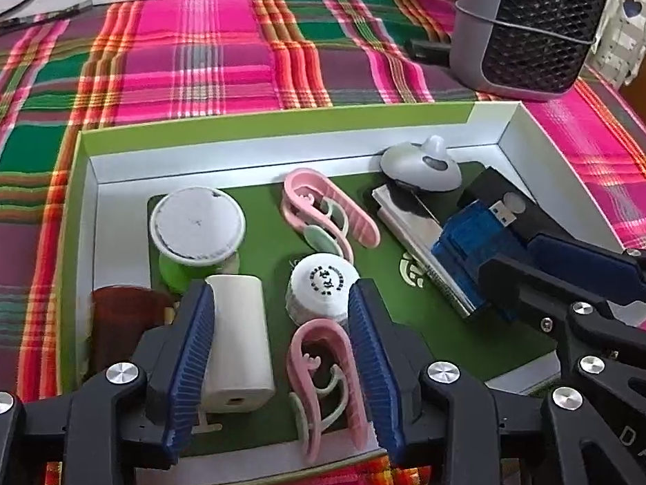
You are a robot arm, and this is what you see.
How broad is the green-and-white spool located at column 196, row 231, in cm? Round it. 3 centimeters
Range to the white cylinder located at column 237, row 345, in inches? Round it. 5 inches
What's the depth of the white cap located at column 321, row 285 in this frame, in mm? 151 millimeters
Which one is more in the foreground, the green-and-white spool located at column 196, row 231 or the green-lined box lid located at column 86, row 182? the green-and-white spool
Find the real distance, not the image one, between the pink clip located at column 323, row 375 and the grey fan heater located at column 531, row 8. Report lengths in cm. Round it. 25 centimeters
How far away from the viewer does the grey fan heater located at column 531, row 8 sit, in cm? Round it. 22 centimeters
